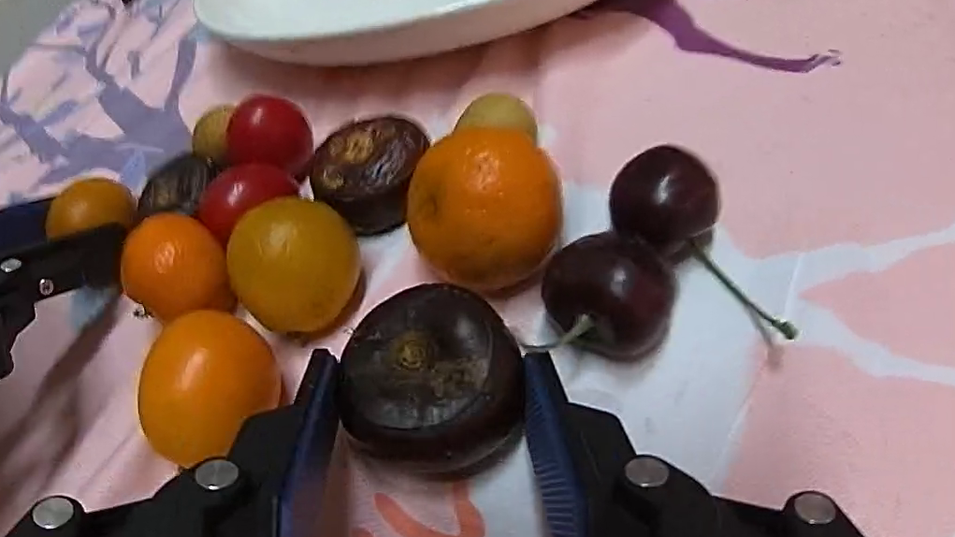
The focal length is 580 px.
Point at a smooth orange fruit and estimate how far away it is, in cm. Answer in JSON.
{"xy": [486, 193], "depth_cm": 12.9}
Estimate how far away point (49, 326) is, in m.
0.18
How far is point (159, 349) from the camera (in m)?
0.13
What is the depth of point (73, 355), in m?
0.17
